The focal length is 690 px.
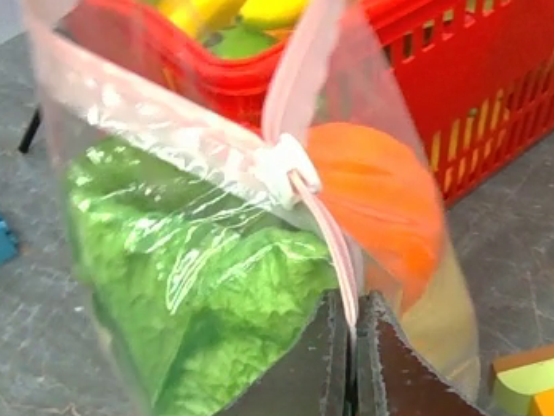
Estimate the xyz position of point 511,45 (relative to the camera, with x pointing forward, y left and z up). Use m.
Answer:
(0.429, -0.151, 0.104)

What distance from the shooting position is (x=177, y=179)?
169 millimetres

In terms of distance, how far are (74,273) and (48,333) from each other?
5.5cm

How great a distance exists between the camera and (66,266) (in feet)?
1.836

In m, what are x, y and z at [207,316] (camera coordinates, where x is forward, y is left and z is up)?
(0.165, 0.016, -0.026)

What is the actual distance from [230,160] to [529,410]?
1.070 ft

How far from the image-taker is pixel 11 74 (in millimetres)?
752

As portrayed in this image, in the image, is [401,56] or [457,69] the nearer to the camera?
[401,56]

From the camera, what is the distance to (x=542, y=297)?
0.473 metres

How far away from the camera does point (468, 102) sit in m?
0.444

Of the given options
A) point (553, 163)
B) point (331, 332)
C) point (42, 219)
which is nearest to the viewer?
point (331, 332)

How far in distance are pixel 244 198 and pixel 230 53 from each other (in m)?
0.292

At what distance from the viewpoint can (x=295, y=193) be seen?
14.6 centimetres

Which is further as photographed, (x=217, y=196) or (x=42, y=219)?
(x=42, y=219)

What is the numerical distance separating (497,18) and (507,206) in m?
0.185

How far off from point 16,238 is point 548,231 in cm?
42.7

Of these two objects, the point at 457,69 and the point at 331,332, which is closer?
the point at 331,332

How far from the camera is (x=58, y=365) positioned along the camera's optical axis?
0.500m

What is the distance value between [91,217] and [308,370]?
9.7 centimetres

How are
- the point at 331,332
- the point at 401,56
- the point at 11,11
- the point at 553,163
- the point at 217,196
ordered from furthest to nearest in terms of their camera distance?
the point at 11,11, the point at 553,163, the point at 401,56, the point at 217,196, the point at 331,332

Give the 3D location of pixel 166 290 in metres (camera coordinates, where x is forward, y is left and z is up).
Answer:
(0.171, 0.026, -0.020)

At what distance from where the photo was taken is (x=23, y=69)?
75.6cm

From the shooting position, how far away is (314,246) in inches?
5.95
